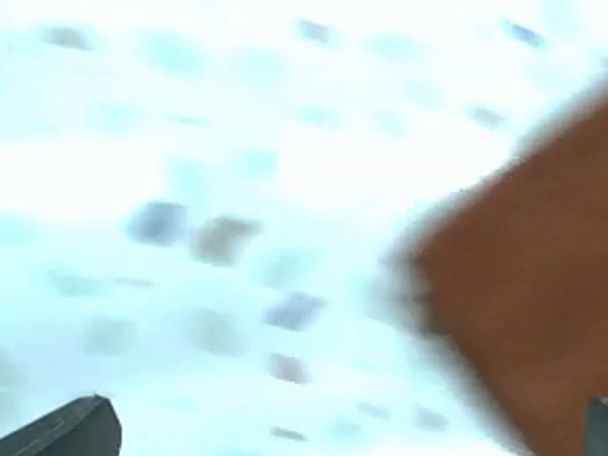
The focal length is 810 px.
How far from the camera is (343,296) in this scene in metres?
0.27

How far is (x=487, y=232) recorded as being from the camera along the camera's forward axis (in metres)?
0.27

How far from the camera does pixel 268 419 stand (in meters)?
0.27

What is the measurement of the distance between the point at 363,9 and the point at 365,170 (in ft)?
0.18

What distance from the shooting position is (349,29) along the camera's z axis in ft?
0.90

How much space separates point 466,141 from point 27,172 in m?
0.14

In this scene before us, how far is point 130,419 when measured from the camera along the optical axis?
26.8 cm

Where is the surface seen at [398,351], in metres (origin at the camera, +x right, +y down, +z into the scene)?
(0.033, 0.043, 0.272)

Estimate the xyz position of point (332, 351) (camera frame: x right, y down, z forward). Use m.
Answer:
(0.010, 0.042, 0.271)

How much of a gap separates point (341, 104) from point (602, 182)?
3.69 inches

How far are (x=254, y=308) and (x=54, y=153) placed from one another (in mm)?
81

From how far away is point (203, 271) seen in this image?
271mm

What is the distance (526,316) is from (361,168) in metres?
0.08

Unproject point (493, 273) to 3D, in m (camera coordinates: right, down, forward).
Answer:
(0.065, 0.016, 0.269)

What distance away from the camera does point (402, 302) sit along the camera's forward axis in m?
0.27

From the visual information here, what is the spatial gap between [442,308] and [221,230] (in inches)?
3.10

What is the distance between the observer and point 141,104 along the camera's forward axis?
0.892 ft

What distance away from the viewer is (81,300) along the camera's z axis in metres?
0.27
